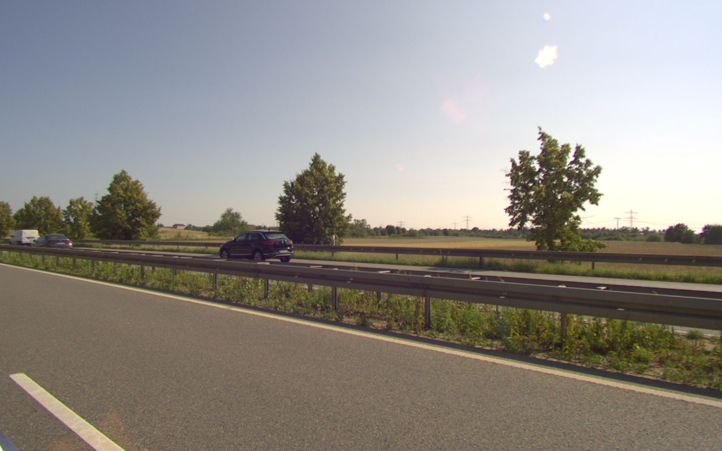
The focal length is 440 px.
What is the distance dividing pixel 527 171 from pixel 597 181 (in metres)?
2.72

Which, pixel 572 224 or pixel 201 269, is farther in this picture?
pixel 572 224

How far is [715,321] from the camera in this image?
14.8 ft

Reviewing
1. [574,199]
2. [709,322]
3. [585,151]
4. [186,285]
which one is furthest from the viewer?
[585,151]

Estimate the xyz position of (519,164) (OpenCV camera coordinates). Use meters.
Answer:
(7.23, -2.70, 20.29)

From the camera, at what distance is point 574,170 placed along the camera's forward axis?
65.0ft

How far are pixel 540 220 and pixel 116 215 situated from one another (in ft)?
140

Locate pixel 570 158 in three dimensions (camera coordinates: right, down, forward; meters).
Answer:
(9.64, -3.01, 20.67)

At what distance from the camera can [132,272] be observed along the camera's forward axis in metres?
14.3

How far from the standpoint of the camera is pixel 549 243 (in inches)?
779

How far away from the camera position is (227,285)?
1158 cm

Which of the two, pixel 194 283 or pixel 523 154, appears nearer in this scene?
pixel 194 283

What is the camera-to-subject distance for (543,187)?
18.4 meters

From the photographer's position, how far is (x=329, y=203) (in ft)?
92.0

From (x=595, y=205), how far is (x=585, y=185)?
1044 millimetres

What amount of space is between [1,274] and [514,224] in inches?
814

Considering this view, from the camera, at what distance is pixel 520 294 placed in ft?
18.7

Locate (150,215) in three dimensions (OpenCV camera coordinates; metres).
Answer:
(-23.30, -1.10, 47.17)

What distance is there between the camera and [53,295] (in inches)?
387

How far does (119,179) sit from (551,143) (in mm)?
44024

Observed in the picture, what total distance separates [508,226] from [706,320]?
16274mm

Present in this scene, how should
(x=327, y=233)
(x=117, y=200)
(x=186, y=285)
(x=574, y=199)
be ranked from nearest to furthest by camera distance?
(x=186, y=285), (x=574, y=199), (x=327, y=233), (x=117, y=200)

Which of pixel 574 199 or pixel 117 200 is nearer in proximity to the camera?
pixel 574 199
